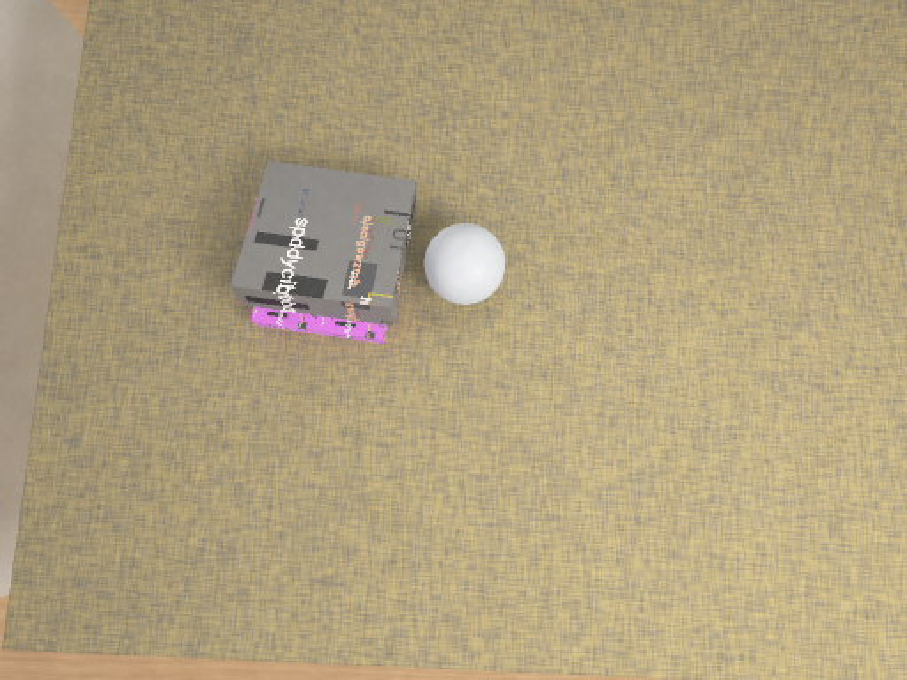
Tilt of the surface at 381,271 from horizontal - 15°
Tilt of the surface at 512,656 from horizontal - 0°
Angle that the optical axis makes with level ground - 81°
